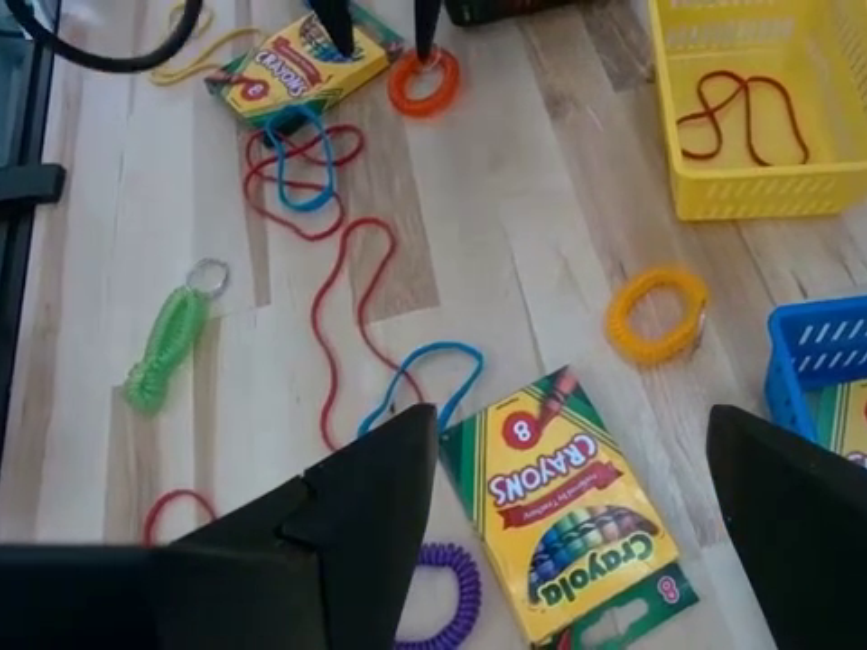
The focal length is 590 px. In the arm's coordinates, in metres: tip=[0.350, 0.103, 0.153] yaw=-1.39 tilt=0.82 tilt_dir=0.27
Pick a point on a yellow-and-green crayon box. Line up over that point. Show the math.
Yellow-and-green crayon box: pixel (578, 540)
Where the gripper would land: (573, 532)
Error right in the picture ≈ 0.002 m
Error up in the picture ≈ -0.003 m
Picture right, in the arm's axes = (cos(yaw), sin(yaw)) = (cos(-1.39), sin(-1.39)) = (0.180, -0.984)
Picture up, in the arm's axes = (-sin(yaw), cos(yaw)) = (0.984, 0.180)
Move = error right * picture right + error up * picture up = 0.002 * (0.180, -0.984) + (-0.003) * (0.984, 0.180) = (-0.003, -0.003) m
New position = tip + move = (0.350, 0.103) + (-0.003, -0.003) = (0.347, 0.100) m
Length of the move = sqrt((-0.003)^2 + (-0.003)^2) = 0.004 m
Lined up before the move (within 0.02 m)? 0.004 < 0.02, so yes
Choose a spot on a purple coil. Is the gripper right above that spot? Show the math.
Purple coil: pixel (441, 557)
Where the gripper would land: (573, 532)
Error right in the picture ≈ -0.058 m
Error up in the picture ≈ -0.009 m
Picture right, in the arm's axes = (cos(yaw), sin(yaw)) = (cos(-1.39), sin(-1.39)) = (0.180, -0.984)
Picture up, in the arm's axes = (-sin(yaw), cos(yaw)) = (0.984, 0.180)
Move = error right * picture right + error up * picture up = -0.058 * (0.180, -0.984) + (-0.009) * (0.984, 0.180) = (-0.019, 0.055) m
New position = tip + move = (0.350, 0.103) + (-0.019, 0.055) = (0.331, 0.158) m
Length of the move = sqrt((-0.019)^2 + 0.055^2) = 0.058 m
Lined up (within 0.02 m)? 0.058 >= 0.02, so no
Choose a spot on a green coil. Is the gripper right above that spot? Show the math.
Green coil: pixel (181, 318)
Where the gripper would land: (573, 532)
Error right in the picture ≈ -0.204 m
Error up in the picture ≈ 0.109 m
Picture right, in the arm's axes = (cos(yaw), sin(yaw)) = (cos(-1.39), sin(-1.39)) = (0.180, -0.984)
Picture up, in the arm's axes = (-sin(yaw), cos(yaw)) = (0.984, 0.180)
Move = error right * picture right + error up * picture up = -0.204 * (0.180, -0.984) + 0.109 * (0.984, 0.180) = (0.071, 0.220) m
New position = tip + move = (0.350, 0.103) + (0.071, 0.220) = (0.421, 0.323) m
Length of the move = sqrt(0.071^2 + 0.220^2) = 0.231 m
Lined up (within 0.02 m)? 0.231 >= 0.02, so no
